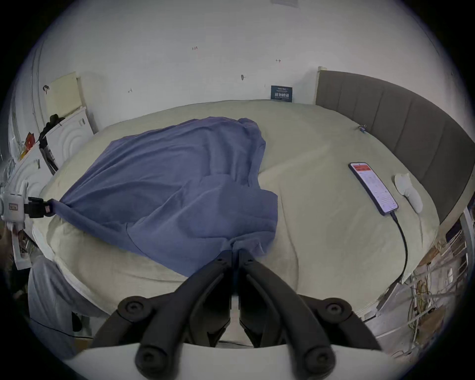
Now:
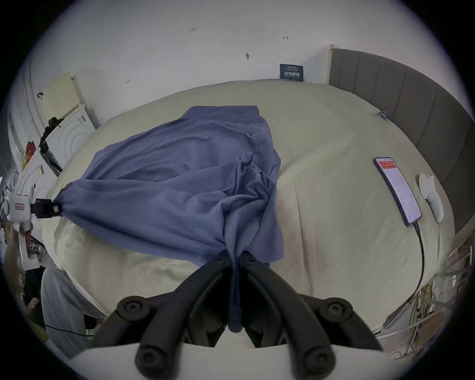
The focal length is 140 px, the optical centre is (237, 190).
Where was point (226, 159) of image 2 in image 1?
[223, 162]
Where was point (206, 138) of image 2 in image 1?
[205, 146]
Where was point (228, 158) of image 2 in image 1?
[224, 162]
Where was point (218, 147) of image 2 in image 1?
[216, 153]
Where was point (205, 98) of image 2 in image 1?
[202, 114]
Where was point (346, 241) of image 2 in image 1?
[323, 225]
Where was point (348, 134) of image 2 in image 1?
[327, 146]
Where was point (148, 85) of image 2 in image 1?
[149, 97]
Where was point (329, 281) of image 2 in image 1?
[311, 256]
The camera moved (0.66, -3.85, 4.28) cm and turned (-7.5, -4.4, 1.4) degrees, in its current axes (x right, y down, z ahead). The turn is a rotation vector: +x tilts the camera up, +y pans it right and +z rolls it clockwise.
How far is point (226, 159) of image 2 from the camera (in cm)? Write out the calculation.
In image 1: (223, 162)
Lens distortion: small
Corrected for the turn = (223, 162) rotated by (7.5, 4.4, -1.4) degrees = (233, 143)
Parallax in y = 143 − 159 = -16 px
Pixels from centre = 143 − 190 = -47 px
Depth = (focal length × move down − pixels from centre × move ahead) ÷ parallax = (140 × (-3.85) − (-47) × 4.28) ÷ (-16) = (-539 − (-201.16)) ÷ (-16) = -337.84 ÷ (-16) = 21.1 cm
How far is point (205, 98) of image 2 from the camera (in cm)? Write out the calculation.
In image 1: (202, 114)
Lens distortion: too large to triangulate
Depth by eye ≈ 50.3 cm
